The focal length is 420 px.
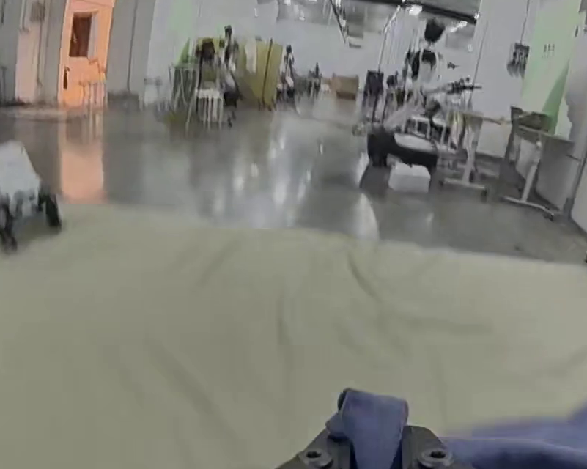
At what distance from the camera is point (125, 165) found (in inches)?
127.46

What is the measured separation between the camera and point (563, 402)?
419 millimetres

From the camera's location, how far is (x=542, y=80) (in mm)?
3273

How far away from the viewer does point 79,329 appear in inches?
19.55

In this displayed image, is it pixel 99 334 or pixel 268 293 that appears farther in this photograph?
pixel 268 293

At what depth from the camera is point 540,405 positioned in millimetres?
416

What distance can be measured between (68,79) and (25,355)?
23.634 feet

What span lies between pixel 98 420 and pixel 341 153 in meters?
4.25

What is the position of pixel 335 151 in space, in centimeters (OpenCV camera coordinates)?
(43.8, -91.0, 446.9)

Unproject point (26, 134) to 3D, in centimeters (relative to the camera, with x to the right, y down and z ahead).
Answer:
(-312.0, -114.3, 416.4)

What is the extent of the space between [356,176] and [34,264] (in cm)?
313.4

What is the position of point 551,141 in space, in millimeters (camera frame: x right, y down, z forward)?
(2468, -948, 3441)

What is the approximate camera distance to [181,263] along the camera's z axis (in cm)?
70.2

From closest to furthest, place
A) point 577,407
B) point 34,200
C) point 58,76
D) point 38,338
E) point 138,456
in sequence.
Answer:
point 138,456, point 577,407, point 38,338, point 34,200, point 58,76

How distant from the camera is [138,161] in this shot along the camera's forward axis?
3391 mm

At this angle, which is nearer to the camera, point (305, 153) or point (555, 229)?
point (555, 229)

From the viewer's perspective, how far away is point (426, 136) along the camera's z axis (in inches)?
155.42

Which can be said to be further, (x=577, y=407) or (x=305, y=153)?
(x=305, y=153)

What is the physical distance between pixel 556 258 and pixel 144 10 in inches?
256.07

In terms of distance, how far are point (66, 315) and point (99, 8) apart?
23.504 ft

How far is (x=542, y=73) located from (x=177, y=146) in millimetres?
3599

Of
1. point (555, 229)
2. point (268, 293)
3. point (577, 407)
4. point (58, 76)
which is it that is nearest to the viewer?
point (577, 407)

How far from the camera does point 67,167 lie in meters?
3.07
